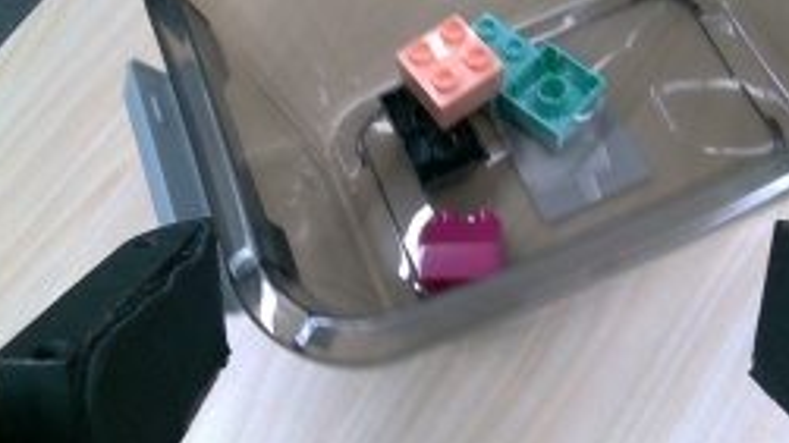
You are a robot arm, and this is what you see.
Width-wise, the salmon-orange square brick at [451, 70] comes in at 0.032 m.
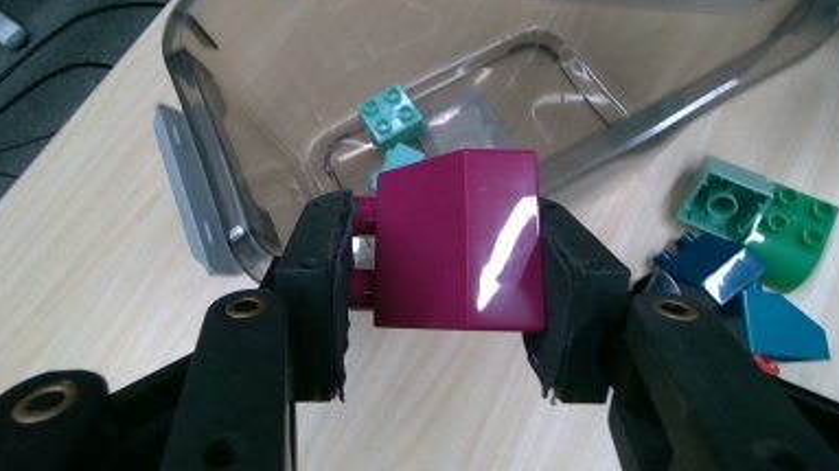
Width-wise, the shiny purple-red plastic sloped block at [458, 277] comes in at 0.034 m.
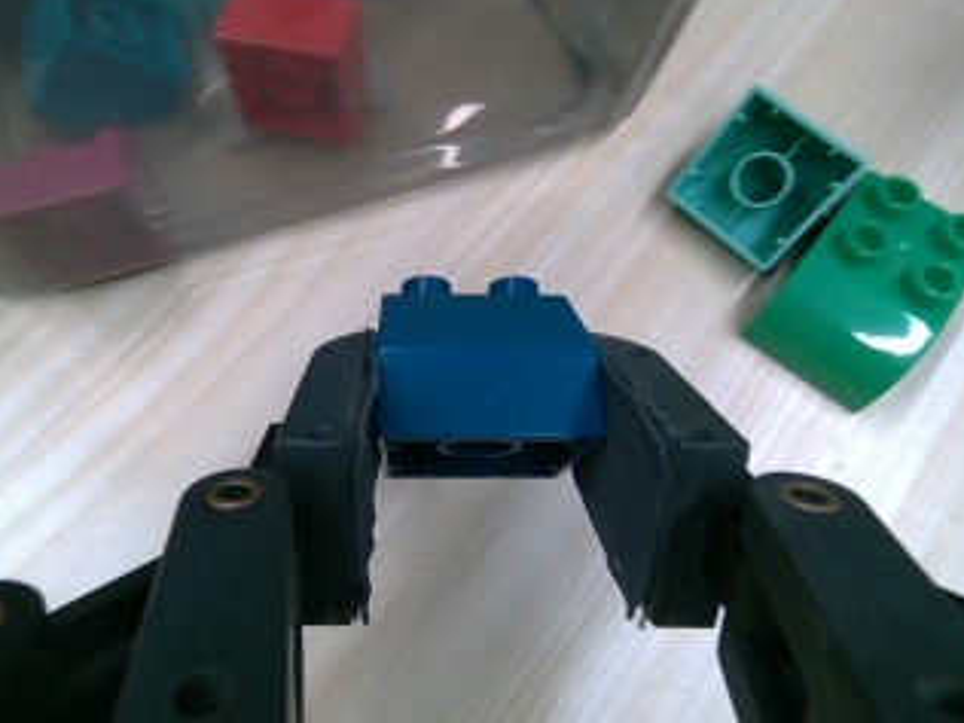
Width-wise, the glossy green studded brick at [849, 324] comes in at 0.032 m.
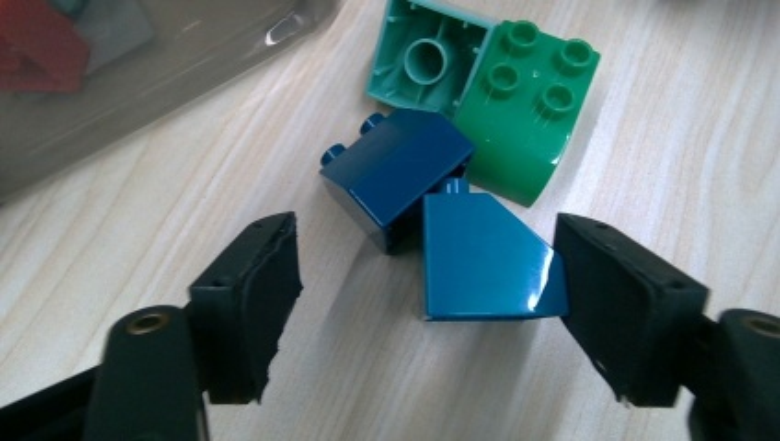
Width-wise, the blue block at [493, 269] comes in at 0.027 m.
